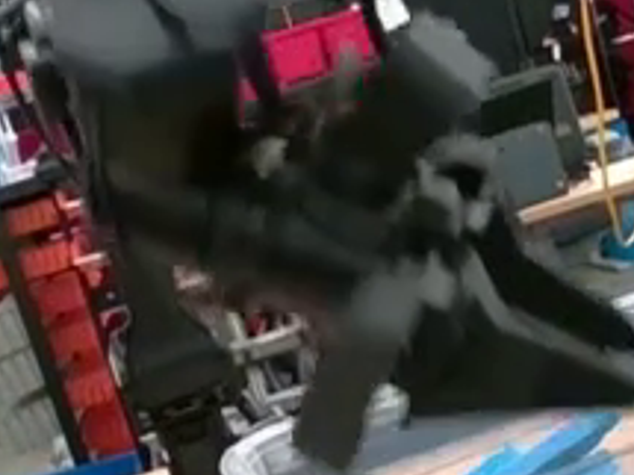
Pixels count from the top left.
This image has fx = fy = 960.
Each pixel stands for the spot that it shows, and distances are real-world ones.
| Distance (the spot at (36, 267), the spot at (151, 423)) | 189 centimeters. |
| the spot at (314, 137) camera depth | 34 centimeters. |
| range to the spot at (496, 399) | 33 centimeters. |
